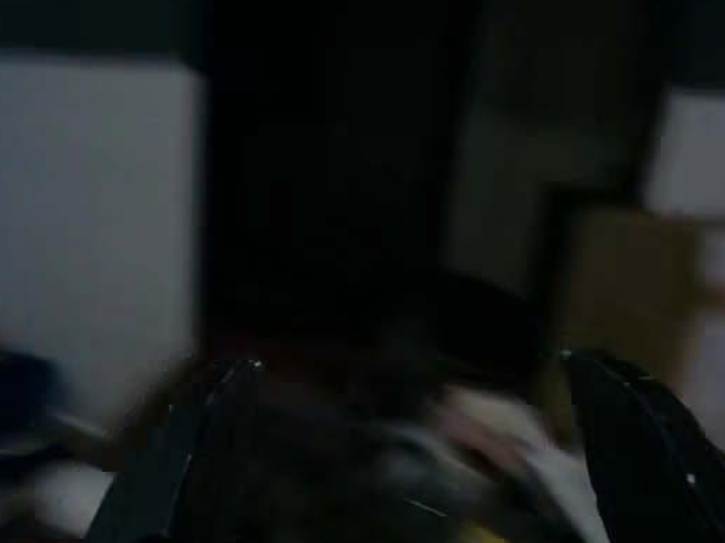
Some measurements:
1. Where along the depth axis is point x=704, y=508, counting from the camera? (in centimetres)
6.7 centimetres
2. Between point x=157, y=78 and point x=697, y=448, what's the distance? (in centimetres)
89.9 centimetres
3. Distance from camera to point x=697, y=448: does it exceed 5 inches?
no
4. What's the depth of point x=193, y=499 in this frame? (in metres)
0.070 metres
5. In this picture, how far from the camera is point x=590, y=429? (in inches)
3.9 inches
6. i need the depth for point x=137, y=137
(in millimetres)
856 millimetres
